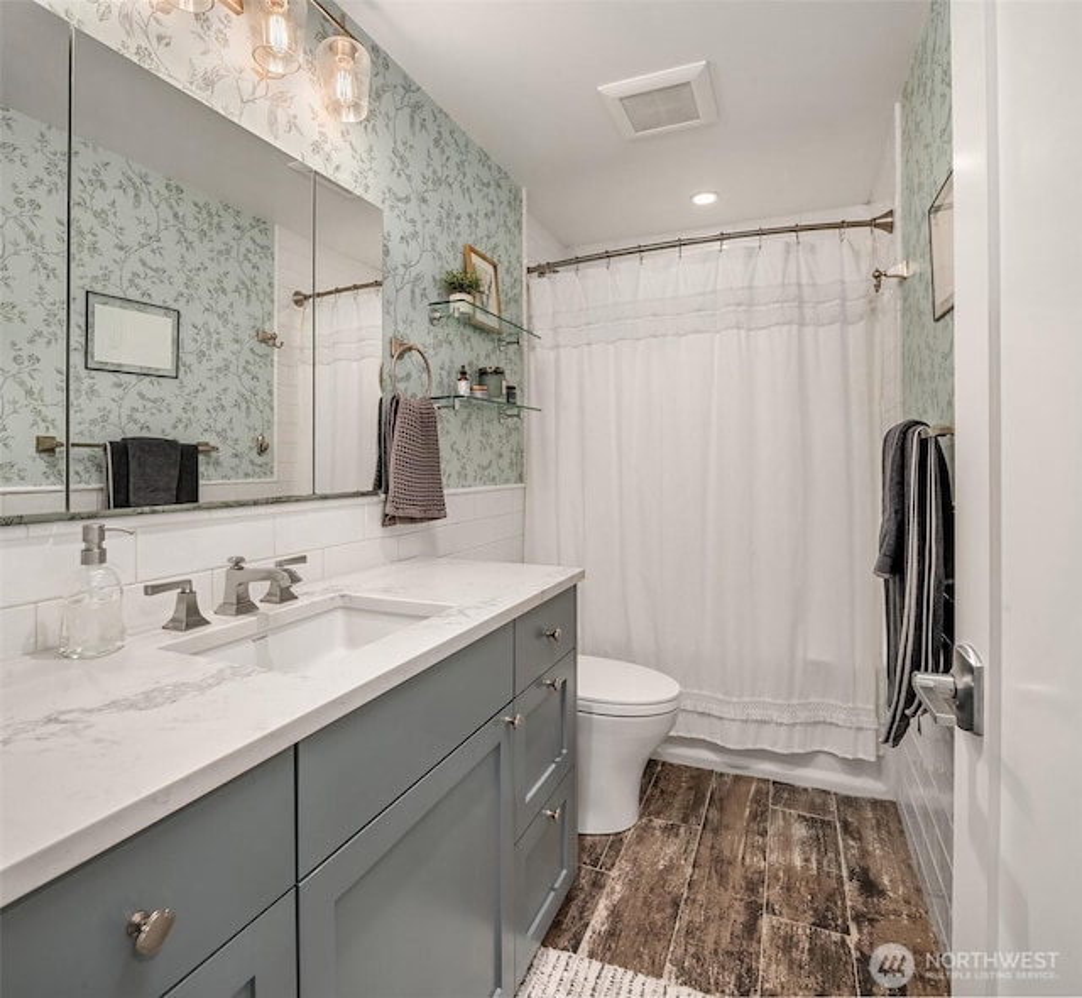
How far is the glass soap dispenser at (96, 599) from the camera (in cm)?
94.6
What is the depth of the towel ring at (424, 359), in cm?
181.2
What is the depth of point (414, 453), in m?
1.75
